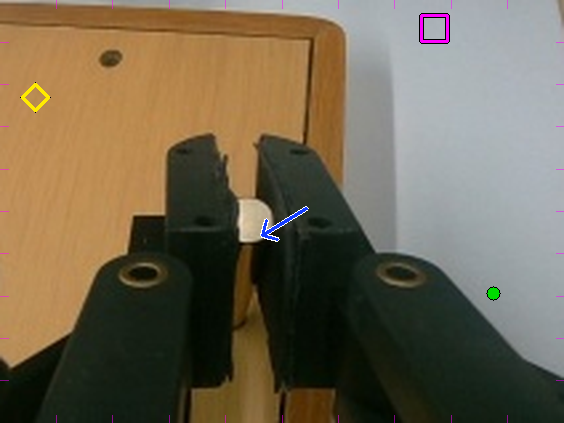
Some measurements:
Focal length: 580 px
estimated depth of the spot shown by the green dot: 135 millimetres.
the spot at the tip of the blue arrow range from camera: 94 millimetres.
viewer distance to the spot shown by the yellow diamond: 153 millimetres.
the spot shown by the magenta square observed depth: 181 millimetres.
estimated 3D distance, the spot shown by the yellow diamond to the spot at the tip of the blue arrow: 95 millimetres.
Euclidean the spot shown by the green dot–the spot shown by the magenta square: 87 millimetres.
